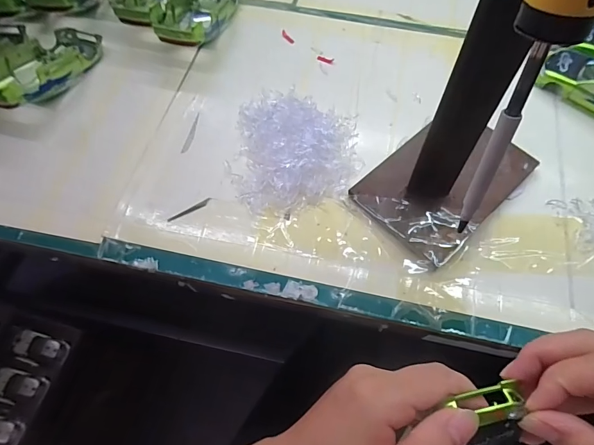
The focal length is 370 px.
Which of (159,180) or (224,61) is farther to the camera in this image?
(224,61)

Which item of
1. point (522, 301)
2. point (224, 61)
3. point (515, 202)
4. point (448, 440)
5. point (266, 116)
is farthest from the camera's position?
point (224, 61)

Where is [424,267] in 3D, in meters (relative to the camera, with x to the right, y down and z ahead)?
(0.103, 0.036, 0.292)

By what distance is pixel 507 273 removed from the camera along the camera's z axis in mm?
295

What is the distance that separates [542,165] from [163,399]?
84.1cm

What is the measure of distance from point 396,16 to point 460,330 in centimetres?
36.4

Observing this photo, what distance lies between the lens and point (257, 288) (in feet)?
0.996

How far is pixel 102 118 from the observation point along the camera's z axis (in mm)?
400

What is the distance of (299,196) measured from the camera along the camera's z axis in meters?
0.332

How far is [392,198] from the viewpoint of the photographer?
320 mm

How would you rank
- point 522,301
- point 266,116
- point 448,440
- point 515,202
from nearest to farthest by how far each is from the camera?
point 448,440, point 522,301, point 515,202, point 266,116

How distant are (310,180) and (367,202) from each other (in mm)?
55

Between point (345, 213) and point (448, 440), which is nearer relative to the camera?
point (448, 440)

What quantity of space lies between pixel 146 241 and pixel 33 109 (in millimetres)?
200

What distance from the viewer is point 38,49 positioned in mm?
414

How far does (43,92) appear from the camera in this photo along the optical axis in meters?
0.379

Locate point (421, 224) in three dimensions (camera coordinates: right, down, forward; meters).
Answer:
(0.105, 0.002, 0.308)

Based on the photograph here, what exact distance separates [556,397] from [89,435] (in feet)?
2.661

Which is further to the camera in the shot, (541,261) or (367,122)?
(367,122)

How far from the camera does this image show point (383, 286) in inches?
11.66

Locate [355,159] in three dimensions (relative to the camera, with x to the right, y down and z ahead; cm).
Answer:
(5.6, -6.0, 35.2)

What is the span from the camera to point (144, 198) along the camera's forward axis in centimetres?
34.5

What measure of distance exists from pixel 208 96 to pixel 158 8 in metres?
0.103
